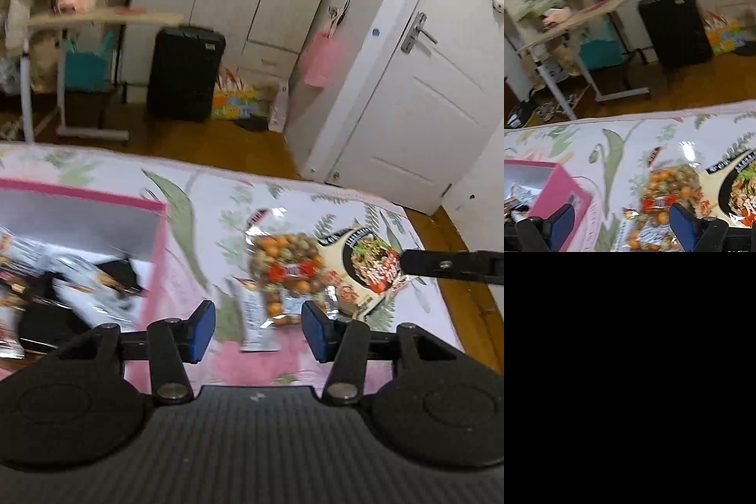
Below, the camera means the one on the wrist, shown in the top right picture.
Prompt: What depth would a depth sensor at the camera report for the rolling side table at (x=579, y=21), in feet? Roughly is fine.
Response: About 3 feet from the camera.

Prompt: Compute the depth difference, the surface at (x=629, y=14) minus the surface at (x=631, y=151). [feet] Roughly is fine.
Response: 4 feet.

Prompt: Find how much deeper the surface at (x=606, y=54) is than the pink box at (x=567, y=189) in this image. [feet] Roughly is fine.
Response: Depth difference is 4 feet.

Prompt: What's the range from the camera to the surface at (x=672, y=105), in feet? Roughly is fine.
Response: Depth: 4 feet.

Prompt: what is distance of the surface at (x=686, y=51) to the camera
[feet] Roughly is fine.
Response: I'd say 5 feet.

Prompt: Give me the depth of the surface at (x=515, y=12). [feet] Roughly is fine.
Response: 4 feet from the camera.

Prompt: Taking depth into account, what's the distance between the surface at (x=672, y=105) and the rolling side table at (x=579, y=21), in feet? Roughly is fine.
Response: roughly 2 feet

